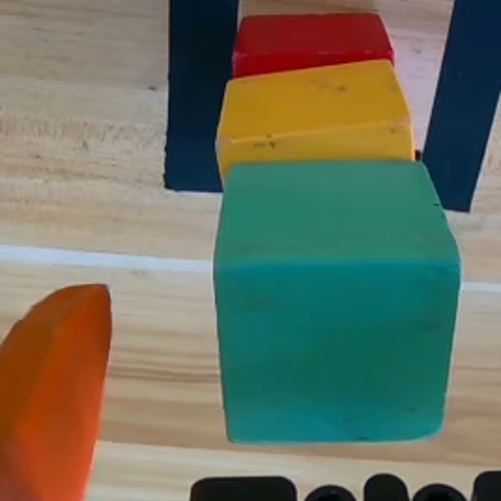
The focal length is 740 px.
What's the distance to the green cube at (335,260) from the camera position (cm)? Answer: 11.8 cm
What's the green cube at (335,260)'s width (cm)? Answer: 3.9 cm
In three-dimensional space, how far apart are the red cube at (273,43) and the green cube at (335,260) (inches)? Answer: 3.5 in
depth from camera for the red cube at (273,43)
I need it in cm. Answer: 18.7 cm
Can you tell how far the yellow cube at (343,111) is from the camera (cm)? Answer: 15.4 cm
